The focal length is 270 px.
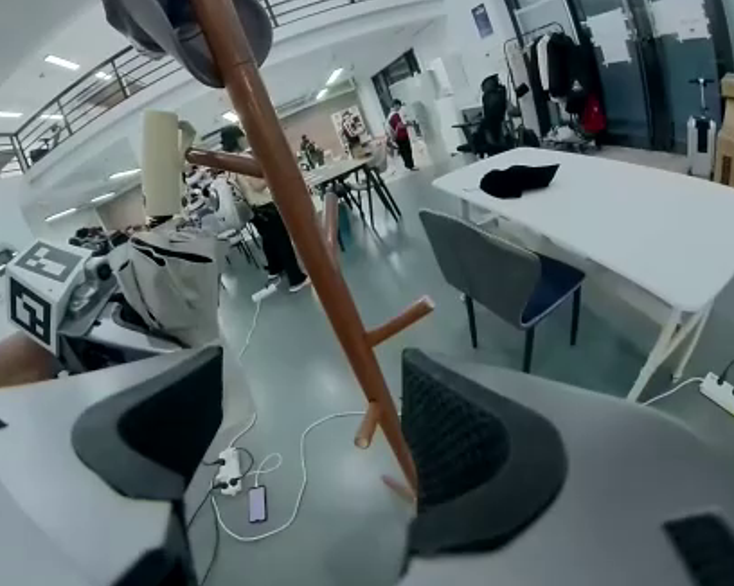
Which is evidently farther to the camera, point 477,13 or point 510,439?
point 477,13

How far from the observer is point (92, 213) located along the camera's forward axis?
312.3 cm

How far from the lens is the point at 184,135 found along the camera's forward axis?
165 mm

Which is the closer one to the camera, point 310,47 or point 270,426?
point 270,426

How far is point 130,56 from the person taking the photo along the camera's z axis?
1.85 m

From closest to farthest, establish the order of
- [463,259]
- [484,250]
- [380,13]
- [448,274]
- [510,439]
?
[510,439]
[484,250]
[463,259]
[448,274]
[380,13]

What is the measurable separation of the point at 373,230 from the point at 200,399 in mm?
2836

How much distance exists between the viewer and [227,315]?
2257 mm

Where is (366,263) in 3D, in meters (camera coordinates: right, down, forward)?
(-0.005, -0.254, 2.370)

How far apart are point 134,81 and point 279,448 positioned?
4.49 meters

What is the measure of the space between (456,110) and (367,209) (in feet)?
7.40

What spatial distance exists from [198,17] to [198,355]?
23.8cm

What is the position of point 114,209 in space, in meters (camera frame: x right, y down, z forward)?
(-4.259, -1.169, 3.224)

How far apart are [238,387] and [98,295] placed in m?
0.16

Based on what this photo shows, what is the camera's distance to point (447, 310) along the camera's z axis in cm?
161.4

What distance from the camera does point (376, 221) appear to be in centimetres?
297.9

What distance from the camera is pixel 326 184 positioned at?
8.069 feet

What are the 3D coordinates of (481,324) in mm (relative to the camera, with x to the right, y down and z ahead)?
(594, 178, 1441)

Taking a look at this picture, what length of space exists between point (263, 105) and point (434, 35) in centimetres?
501.0

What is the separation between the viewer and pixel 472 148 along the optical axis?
281.1cm

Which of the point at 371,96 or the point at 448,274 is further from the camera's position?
the point at 371,96

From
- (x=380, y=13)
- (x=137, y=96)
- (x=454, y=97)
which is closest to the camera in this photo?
(x=137, y=96)

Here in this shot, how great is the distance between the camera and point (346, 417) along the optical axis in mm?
1219
